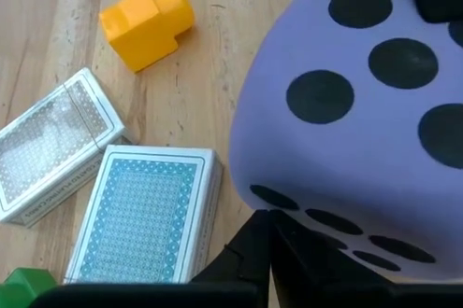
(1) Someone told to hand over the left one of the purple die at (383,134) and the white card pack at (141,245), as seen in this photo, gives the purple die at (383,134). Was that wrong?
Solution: yes
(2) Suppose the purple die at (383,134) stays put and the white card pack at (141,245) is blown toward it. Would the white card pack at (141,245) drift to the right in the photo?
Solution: yes
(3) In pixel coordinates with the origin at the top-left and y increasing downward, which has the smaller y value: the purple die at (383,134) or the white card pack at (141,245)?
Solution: the purple die
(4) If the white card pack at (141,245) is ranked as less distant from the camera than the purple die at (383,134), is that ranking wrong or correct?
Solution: wrong
